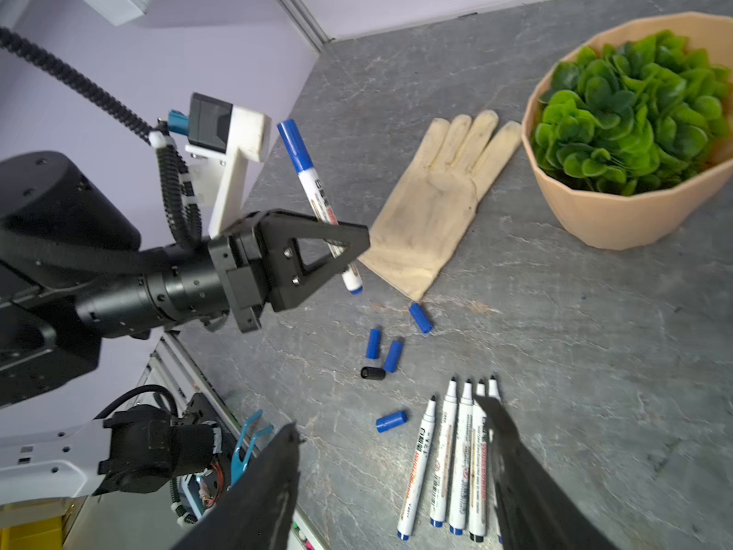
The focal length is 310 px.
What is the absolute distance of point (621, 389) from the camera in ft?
0.788

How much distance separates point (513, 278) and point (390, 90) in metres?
0.392

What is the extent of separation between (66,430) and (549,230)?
0.579m

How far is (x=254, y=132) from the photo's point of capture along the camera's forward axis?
0.212 m

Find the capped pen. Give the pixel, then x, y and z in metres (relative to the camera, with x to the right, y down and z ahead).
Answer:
[314, 186], at (-0.038, -0.063, 0.235)

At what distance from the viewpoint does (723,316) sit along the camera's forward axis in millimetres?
215

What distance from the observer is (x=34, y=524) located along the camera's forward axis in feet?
2.257

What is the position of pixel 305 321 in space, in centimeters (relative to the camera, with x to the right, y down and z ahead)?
(-9.0, 6.6, 48.1)

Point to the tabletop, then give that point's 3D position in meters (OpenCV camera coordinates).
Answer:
(616, 381), at (0.210, 0.084, 0.243)

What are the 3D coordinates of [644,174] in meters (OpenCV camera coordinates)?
(0.193, -0.065, 0.195)

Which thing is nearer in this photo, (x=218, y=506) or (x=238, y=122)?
(x=218, y=506)

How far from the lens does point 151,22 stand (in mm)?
557

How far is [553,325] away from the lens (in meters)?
0.282

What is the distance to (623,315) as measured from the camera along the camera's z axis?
25.2 cm

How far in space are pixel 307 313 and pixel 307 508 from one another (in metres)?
0.230

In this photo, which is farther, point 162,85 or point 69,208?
point 162,85

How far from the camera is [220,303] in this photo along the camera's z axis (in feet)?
0.779

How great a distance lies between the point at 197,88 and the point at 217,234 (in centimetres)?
55.7

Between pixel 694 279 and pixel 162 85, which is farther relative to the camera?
pixel 162 85
